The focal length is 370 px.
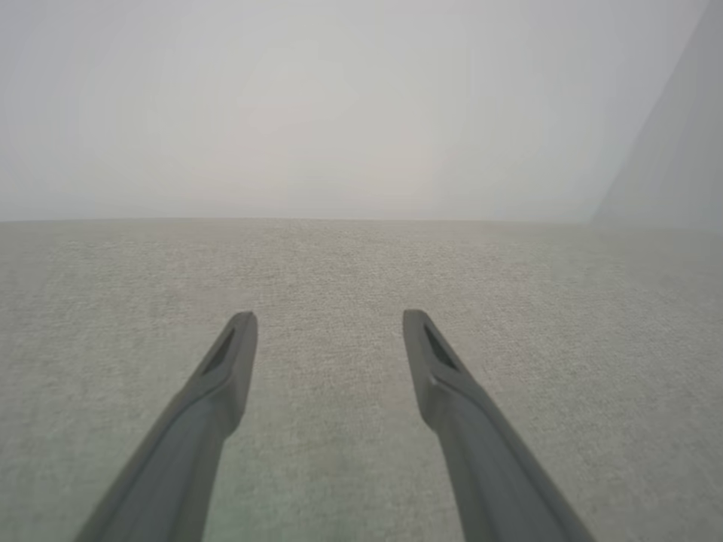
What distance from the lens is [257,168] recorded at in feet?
1.577

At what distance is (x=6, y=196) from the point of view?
1.347 ft

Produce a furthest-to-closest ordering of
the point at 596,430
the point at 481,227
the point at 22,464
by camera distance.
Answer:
the point at 481,227 → the point at 596,430 → the point at 22,464

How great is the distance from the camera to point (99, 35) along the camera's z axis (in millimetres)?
350

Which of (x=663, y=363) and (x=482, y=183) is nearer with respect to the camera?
(x=663, y=363)

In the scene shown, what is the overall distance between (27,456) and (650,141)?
84.7cm

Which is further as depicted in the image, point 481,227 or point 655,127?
point 655,127

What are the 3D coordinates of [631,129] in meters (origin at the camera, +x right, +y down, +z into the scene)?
(0.445, -0.233, 0.619)

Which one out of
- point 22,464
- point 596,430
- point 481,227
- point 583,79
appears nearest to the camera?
point 22,464

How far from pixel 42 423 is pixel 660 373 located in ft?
1.075

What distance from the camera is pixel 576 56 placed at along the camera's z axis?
51.5 cm

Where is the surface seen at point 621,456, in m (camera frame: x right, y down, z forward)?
(0.122, 0.087, 0.180)

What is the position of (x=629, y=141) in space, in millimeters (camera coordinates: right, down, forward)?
(450, -219, 631)

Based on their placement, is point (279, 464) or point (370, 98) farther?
point (370, 98)

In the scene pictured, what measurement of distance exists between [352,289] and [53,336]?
0.577 ft

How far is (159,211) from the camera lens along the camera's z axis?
18.63 inches

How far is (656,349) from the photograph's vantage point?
24.9 cm

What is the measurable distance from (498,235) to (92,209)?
19.32 inches

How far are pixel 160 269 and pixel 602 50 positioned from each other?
63.5cm

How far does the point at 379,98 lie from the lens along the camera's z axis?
0.473m

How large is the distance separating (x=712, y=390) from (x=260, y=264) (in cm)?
29.7

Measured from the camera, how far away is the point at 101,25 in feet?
1.136

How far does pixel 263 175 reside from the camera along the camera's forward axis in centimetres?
48.8
